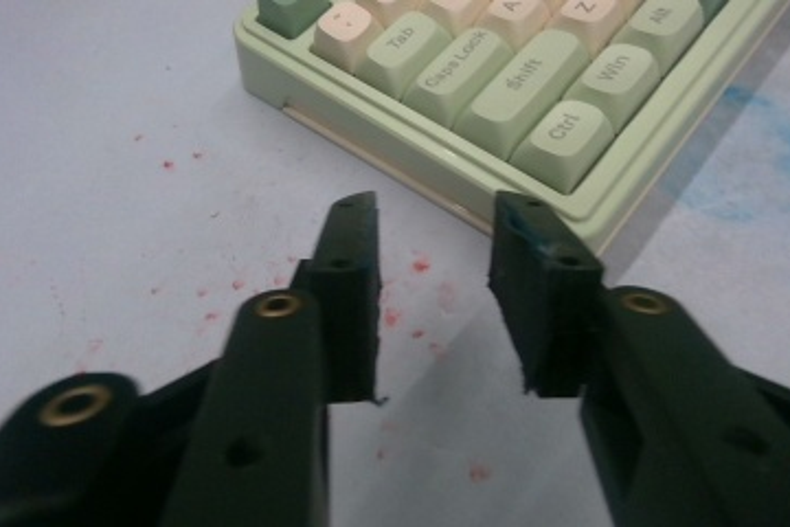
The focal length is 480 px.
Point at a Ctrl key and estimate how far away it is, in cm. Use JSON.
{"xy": [569, 137], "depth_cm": 11.7}
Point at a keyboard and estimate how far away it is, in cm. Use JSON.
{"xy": [534, 97], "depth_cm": 12.4}
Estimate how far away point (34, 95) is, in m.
0.217
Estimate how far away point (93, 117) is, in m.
0.202
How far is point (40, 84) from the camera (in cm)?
22.0
